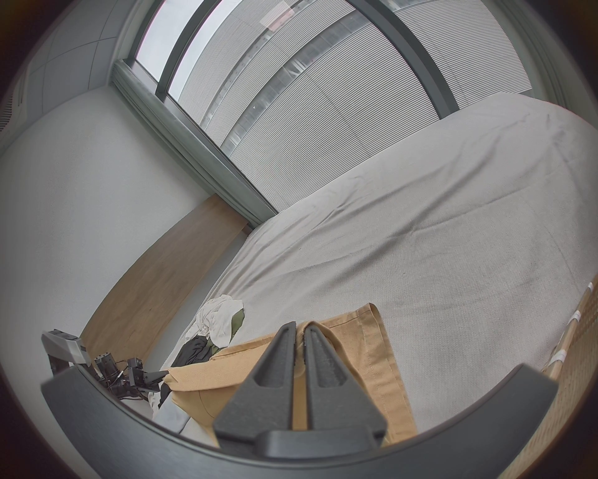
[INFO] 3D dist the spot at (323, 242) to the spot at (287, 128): 0.87 m.
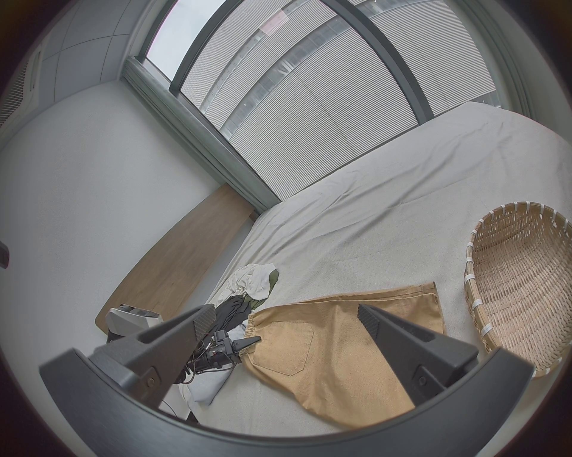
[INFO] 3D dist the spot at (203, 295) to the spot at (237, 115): 1.45 m.
